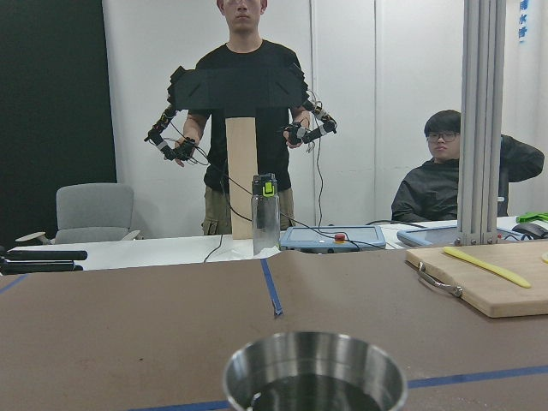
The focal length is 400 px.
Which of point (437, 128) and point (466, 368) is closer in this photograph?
point (466, 368)

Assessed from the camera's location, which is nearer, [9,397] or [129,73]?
[9,397]

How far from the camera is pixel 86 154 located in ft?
7.741

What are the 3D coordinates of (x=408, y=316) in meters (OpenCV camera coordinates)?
(0.154, 0.125, 0.459)

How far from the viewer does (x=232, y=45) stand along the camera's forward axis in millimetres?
1682

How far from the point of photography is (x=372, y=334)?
42.0cm

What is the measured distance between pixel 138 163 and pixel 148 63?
61.4 cm

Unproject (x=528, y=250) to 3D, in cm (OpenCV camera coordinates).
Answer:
(41.0, 6.9, 64.0)

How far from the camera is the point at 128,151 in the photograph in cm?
250.7

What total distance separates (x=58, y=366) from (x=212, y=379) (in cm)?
15.7

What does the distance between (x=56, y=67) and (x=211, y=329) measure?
235.1 cm

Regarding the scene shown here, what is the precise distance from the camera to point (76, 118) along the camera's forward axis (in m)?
2.320

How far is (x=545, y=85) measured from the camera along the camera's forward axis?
7.964 feet

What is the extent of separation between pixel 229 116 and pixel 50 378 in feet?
3.326

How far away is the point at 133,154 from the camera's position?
2515mm

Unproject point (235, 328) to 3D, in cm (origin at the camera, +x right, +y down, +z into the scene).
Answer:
(-4.4, 13.5, 44.7)

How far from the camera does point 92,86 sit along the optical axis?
2.323m

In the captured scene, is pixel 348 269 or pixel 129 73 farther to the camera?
pixel 129 73

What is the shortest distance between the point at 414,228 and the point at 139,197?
5.971 ft

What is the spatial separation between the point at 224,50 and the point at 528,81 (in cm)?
191.5

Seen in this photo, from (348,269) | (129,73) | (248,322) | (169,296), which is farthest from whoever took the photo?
(129,73)

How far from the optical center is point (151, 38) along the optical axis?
2427 millimetres

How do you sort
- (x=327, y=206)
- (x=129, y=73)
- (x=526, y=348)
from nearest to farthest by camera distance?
(x=526, y=348) → (x=129, y=73) → (x=327, y=206)
